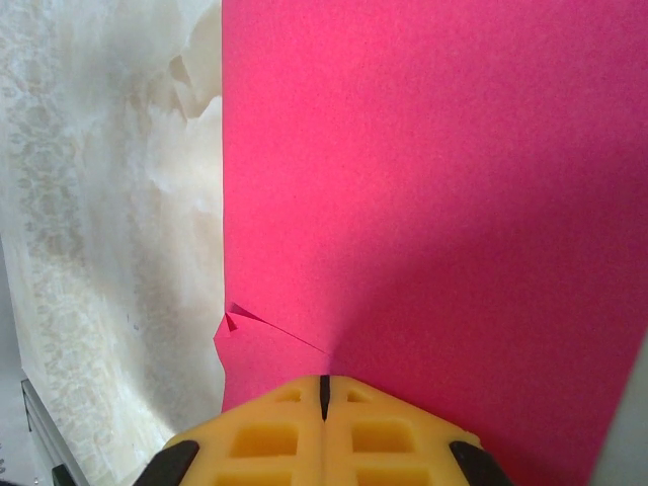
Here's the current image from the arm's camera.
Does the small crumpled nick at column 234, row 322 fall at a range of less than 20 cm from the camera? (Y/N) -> Y
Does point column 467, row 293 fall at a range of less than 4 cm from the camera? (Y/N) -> N
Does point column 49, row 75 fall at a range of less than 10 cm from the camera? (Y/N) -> N
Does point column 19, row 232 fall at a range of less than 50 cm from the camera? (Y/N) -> Y
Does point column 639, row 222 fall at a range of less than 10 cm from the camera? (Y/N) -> Y
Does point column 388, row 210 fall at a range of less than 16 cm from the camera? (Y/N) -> Y
